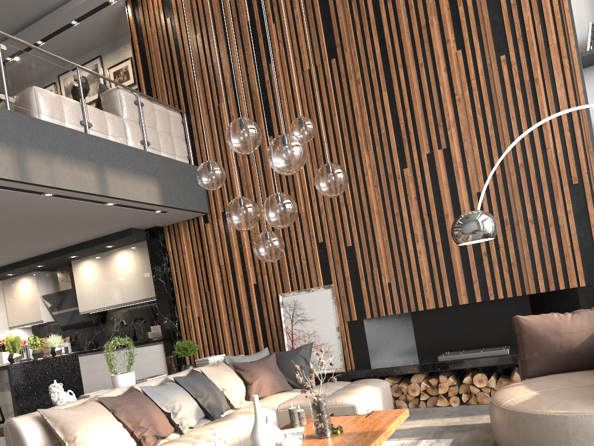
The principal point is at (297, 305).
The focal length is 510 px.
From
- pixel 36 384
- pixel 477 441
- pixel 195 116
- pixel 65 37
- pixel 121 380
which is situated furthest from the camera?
pixel 65 37

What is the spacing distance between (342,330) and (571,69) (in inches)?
133

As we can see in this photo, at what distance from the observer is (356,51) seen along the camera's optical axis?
18.3ft

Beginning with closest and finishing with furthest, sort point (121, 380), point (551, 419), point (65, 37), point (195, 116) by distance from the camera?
1. point (551, 419)
2. point (121, 380)
3. point (195, 116)
4. point (65, 37)

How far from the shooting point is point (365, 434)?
129 inches

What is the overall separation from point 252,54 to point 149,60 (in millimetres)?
1603

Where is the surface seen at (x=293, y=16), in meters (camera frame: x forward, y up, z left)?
(5.88, 3.34, 0.04)

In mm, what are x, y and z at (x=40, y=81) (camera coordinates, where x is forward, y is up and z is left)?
(4627, 2041, 2334)

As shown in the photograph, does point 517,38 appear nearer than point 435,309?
Yes

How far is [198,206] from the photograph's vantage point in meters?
6.37

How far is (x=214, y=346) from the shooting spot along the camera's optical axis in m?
6.66

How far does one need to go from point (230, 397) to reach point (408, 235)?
99.0 inches

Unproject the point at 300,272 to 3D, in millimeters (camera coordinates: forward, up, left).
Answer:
(6030, 393, -45)

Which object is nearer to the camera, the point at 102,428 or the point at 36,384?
the point at 102,428

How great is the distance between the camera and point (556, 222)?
15.8ft

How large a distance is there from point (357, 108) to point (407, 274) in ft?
6.28

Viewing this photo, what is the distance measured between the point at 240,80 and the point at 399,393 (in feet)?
13.7

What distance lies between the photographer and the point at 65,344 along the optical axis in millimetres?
8381

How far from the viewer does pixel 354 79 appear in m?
5.59

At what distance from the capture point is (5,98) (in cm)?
428

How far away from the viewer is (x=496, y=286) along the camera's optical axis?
16.7ft

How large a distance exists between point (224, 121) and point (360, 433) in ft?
14.9

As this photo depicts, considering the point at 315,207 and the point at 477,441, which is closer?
the point at 477,441
